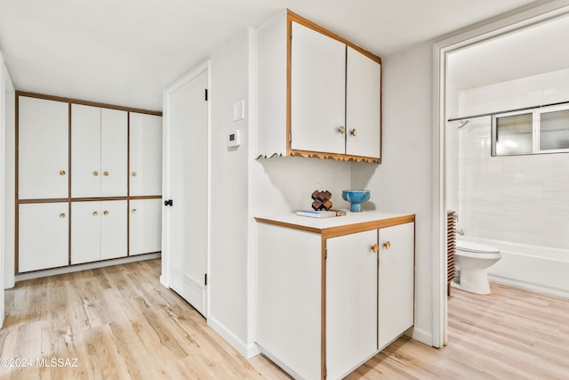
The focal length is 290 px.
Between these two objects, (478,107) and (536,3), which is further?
(478,107)

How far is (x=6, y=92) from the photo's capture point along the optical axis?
2.96m

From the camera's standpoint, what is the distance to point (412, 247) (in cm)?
204

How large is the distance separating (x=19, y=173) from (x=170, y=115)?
1.81m

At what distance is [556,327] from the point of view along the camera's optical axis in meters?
2.20

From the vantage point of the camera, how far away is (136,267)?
376 cm

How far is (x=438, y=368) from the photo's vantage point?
5.66 feet

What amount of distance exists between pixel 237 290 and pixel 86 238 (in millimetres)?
2688

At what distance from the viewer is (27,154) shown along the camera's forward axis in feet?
10.5

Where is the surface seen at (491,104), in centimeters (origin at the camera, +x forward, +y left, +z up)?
(346, -244, 101)

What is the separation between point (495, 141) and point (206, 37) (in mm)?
3420

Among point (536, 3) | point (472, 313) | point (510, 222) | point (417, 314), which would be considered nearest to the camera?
point (536, 3)

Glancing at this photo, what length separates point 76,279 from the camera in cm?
330

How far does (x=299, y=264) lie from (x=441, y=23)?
5.43 feet

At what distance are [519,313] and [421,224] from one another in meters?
1.35

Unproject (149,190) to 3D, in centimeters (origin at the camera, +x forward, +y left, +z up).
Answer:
(409, 188, 0)

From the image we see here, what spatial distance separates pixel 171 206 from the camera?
2979 mm

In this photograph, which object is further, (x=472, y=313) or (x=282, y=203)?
(x=472, y=313)

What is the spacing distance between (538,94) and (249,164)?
11.0 feet

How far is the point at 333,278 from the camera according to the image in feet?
4.84

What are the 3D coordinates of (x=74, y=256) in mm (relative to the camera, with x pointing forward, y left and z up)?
(3500, 2511, -796)

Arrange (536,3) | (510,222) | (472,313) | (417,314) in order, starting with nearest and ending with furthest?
1. (536,3)
2. (417,314)
3. (472,313)
4. (510,222)

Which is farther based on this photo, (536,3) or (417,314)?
(417,314)
